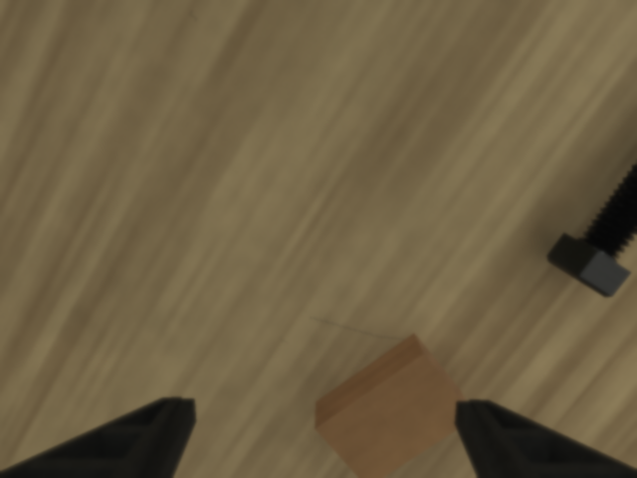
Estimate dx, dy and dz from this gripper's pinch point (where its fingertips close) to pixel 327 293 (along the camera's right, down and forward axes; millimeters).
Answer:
(1, -20, 10)

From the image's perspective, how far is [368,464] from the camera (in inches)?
3.83

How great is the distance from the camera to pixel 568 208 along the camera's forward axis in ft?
0.309

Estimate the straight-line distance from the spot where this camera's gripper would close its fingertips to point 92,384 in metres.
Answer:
0.052

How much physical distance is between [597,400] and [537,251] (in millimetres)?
36

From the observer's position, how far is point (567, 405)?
104mm

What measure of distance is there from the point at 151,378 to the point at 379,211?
59mm

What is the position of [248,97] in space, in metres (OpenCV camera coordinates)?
(-0.013, -0.026, 0.090)

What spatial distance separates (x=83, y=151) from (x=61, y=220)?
1.4 cm

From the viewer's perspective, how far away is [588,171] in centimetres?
9.2

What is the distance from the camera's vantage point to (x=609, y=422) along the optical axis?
105mm

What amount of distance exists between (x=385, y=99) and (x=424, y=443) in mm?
66

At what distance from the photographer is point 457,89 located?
0.089 meters

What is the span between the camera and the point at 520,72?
0.088m

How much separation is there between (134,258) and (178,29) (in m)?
0.044

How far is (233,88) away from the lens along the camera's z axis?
9.0 cm

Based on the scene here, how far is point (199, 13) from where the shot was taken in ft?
0.284

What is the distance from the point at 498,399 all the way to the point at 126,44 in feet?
0.332

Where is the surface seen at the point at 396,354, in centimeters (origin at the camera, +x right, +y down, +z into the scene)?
(1.6, 2.3, 9.8)

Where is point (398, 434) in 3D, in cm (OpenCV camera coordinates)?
(1.6, 3.8, 9.6)
